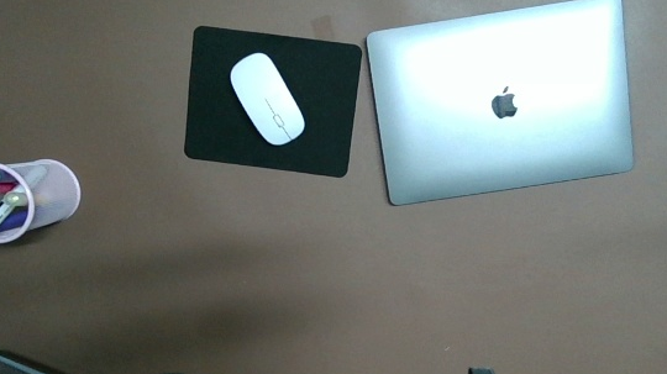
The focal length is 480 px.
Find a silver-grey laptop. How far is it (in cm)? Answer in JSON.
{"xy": [499, 101], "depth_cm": 57.8}
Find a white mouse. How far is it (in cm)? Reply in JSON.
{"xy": [266, 99], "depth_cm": 57.1}
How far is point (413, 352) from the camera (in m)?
0.631
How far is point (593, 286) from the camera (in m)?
0.613
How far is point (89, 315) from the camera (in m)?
0.635
